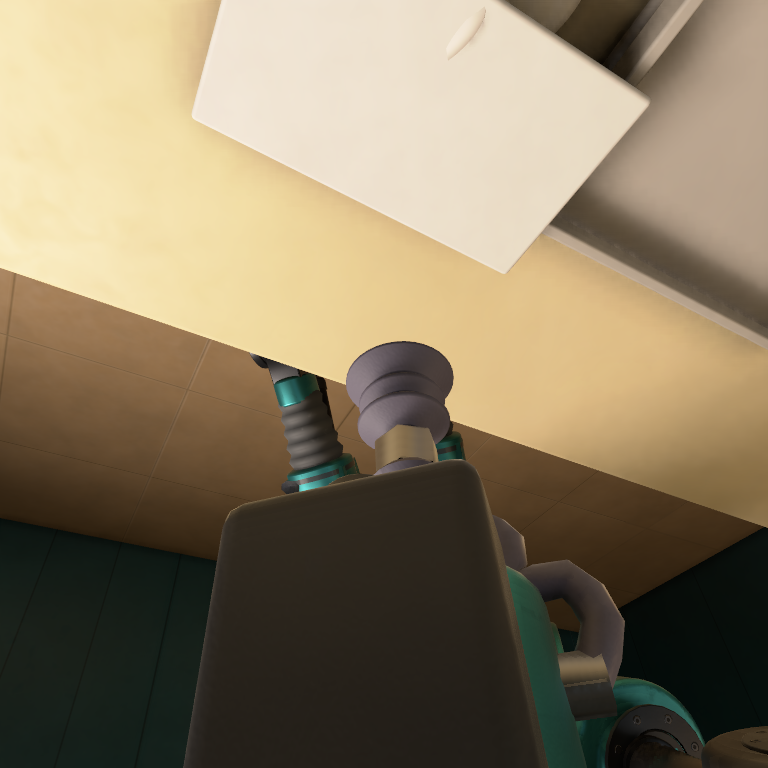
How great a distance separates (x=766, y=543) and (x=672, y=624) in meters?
0.547

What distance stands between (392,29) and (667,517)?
235.2cm

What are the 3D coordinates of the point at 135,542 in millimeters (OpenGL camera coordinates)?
(-928, -592, -2181)

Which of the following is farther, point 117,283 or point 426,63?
point 117,283

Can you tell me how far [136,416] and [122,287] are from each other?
1.413 metres

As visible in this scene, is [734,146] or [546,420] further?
[546,420]

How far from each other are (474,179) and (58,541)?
222.7 centimetres

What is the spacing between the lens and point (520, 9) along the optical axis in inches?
10.92

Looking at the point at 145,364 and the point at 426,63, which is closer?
the point at 426,63

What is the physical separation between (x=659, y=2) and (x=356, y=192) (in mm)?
176

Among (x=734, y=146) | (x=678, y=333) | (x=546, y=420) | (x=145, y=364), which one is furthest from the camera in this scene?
(x=145, y=364)

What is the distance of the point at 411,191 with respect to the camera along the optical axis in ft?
1.065

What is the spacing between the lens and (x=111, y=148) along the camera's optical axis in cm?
33.3

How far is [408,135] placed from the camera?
0.990ft

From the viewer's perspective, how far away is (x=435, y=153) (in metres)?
0.308

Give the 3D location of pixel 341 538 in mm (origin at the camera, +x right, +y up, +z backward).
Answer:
(-5, -17, -63)

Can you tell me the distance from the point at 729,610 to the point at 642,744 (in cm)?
242.0

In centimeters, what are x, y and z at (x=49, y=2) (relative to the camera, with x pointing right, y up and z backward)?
(-16.1, 18.4, -28.2)

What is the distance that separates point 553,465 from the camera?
1966 millimetres

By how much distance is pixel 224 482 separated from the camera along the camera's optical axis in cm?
194.3

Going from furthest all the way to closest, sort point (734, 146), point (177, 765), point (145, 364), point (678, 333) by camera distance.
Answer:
point (177, 765), point (145, 364), point (678, 333), point (734, 146)

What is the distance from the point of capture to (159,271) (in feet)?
1.286

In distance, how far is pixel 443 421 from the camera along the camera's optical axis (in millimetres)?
124
